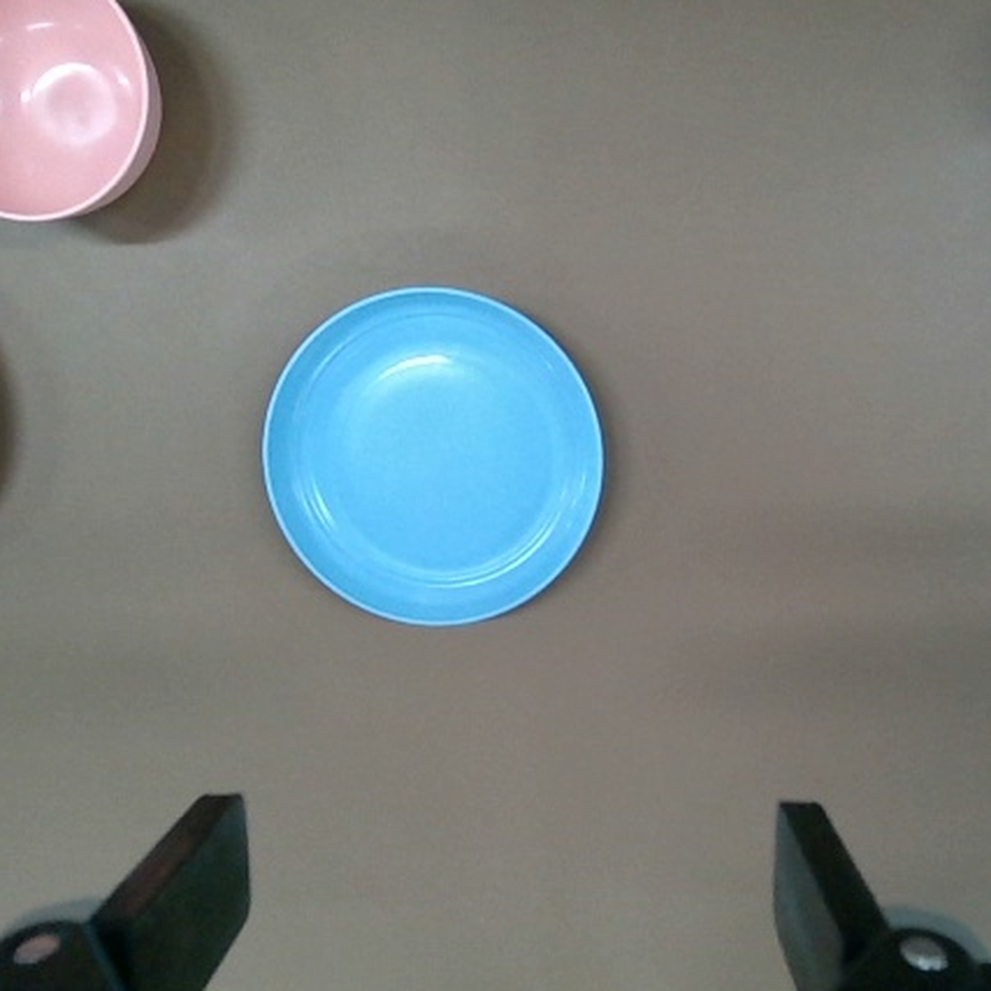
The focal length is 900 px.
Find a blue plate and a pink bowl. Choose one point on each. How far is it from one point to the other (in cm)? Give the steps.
Blue plate: at (430, 428), depth ≈ 53.7 cm
Pink bowl: at (19, 68), depth ≈ 50.0 cm
Gap across the image ≈ 30.1 cm
Depth gap = 53.7 − 50.0 = 3.7 cm
Distance = √(gap across the image² + depth gap²) = √(30.1² + 3.7²) = 30.3 cm
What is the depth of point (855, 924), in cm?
11.4
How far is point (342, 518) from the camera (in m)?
0.545
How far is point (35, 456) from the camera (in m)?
0.551
